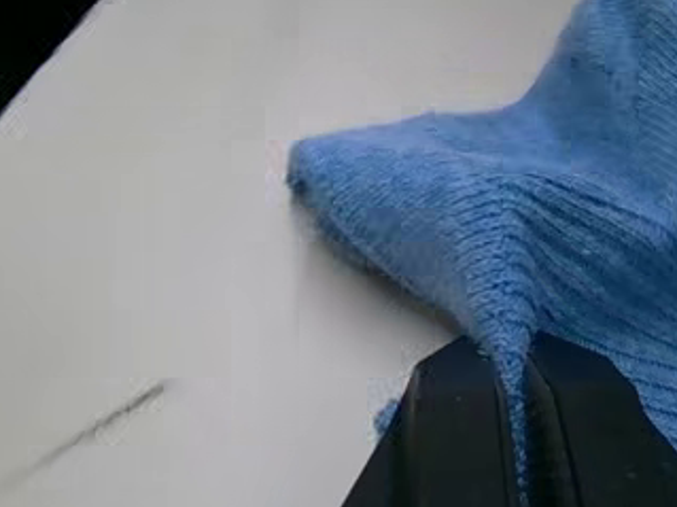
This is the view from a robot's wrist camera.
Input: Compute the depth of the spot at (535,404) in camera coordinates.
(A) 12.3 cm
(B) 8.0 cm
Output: (B)
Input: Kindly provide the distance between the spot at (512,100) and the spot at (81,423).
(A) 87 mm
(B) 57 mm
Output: (A)
